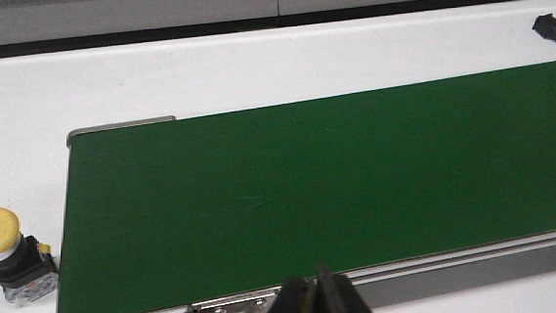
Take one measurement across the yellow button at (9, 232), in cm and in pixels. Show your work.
True size ≈ 2.5 cm
Edge pixels: (9, 210), (9, 247)
Size in pixels = 247 - 210 = 37 px
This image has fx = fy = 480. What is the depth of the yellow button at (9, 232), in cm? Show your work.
Depth = focal length × true size / size in pixels = 480 × 2.5 / 37 = 32.4 cm
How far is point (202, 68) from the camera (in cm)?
49.9
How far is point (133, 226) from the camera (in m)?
0.315
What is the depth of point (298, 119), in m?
0.367
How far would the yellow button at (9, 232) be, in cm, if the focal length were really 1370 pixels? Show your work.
Depth = focal length × true size / size in pixels = 1370 × 2.5 / 37 = 92.6 cm
